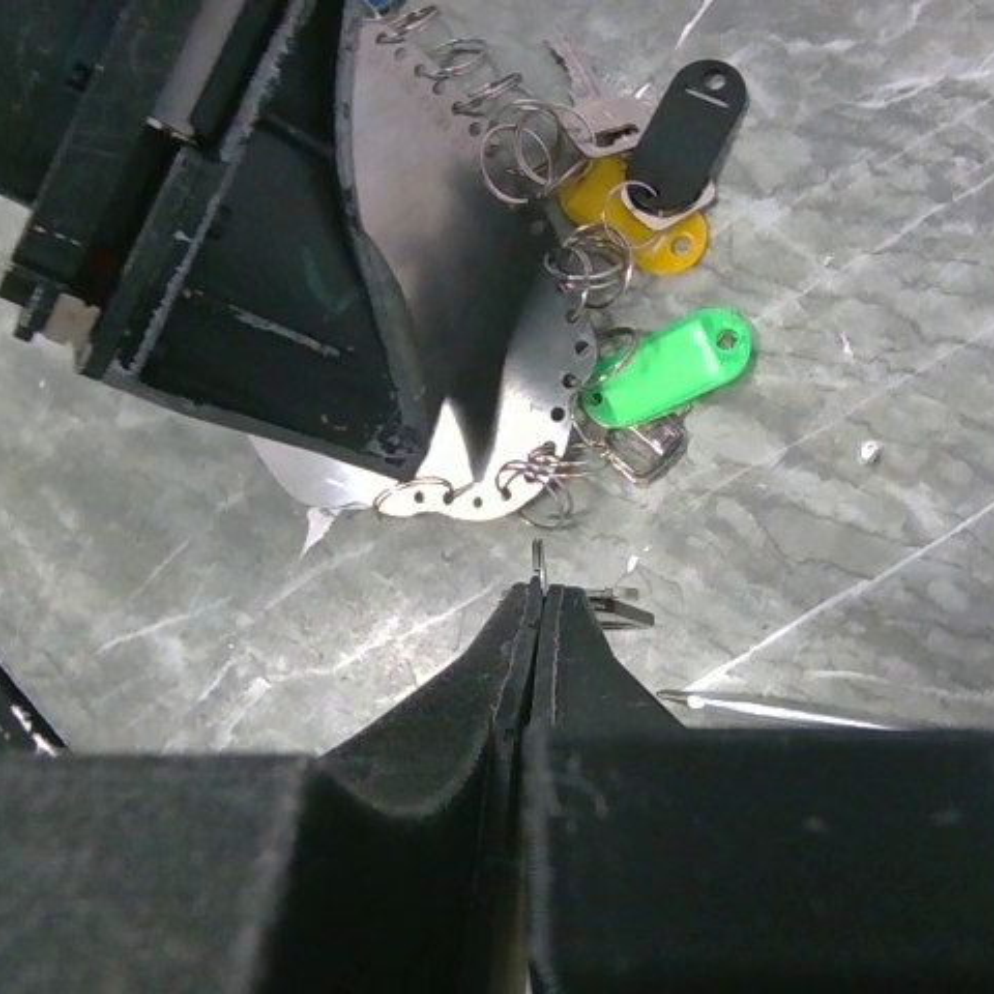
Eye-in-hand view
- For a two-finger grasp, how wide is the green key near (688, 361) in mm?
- 21 mm
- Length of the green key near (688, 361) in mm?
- 51 mm
